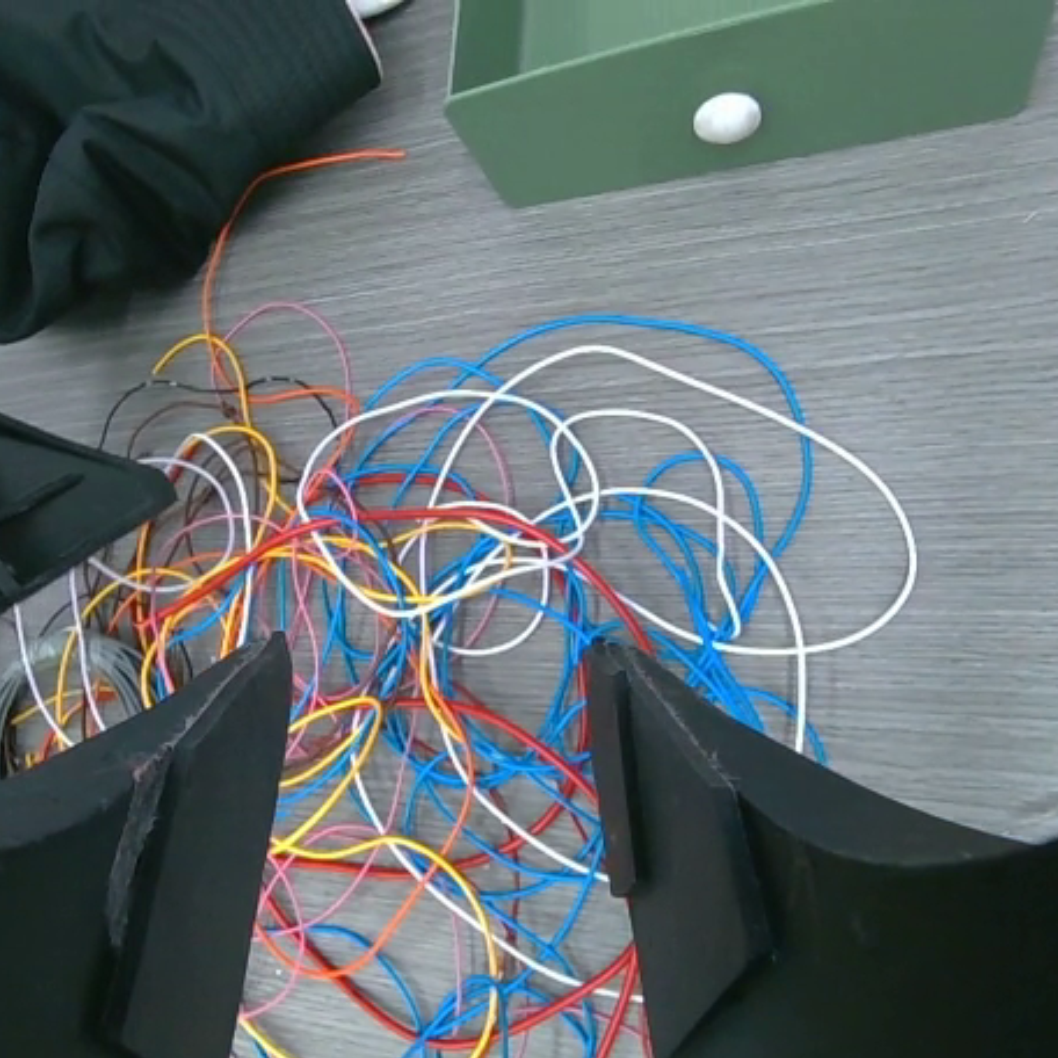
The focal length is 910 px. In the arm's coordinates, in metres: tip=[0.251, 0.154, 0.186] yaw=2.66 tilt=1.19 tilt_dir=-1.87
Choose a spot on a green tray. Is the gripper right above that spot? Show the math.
Green tray: pixel (574, 98)
Spot straight below the gripper: (667, 737)
Error right in the image ≈ -0.004 m
Error up in the image ≈ 0.204 m
Image right, in the arm's axes = (cos(yaw), sin(yaw)) = (cos(2.66), sin(2.66)) = (-0.886, 0.463)
Image up, in the arm's axes = (-sin(yaw), cos(yaw)) = (-0.463, -0.886)
Move = error right * image right + error up * image up = -0.004 * (-0.886, 0.463) + 0.204 * (-0.463, -0.886) = (-0.091, -0.183) m
Target = tip + move = (0.251, 0.154) + (-0.091, -0.183) = (0.160, -0.029) m
Length of the move = sqrt((-0.091)^2 + (-0.183)^2) = 0.204 m
Lined up (within 0.02 m)? 0.204 >= 0.02, so no
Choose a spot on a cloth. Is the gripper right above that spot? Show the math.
Cloth: pixel (68, 149)
Spot straight below the gripper: (667, 737)
Error right in the image ≈ -0.205 m
Error up in the image ≈ 0.231 m
Image right, in the arm's axes = (cos(yaw), sin(yaw)) = (cos(2.66), sin(2.66)) = (-0.886, 0.463)
Image up, in the arm's axes = (-sin(yaw), cos(yaw)) = (-0.463, -0.886)
Move = error right * image right + error up * image up = -0.205 * (-0.886, 0.463) + 0.231 * (-0.463, -0.886) = (0.075, -0.300) m
Target = tip + move = (0.251, 0.154) + (0.075, -0.300) = (0.326, -0.146) m
Length of the move = sqrt(0.075^2 + (-0.300)^2) = 0.309 m
Lined up (within 0.02 m)? 0.309 >= 0.02, so no
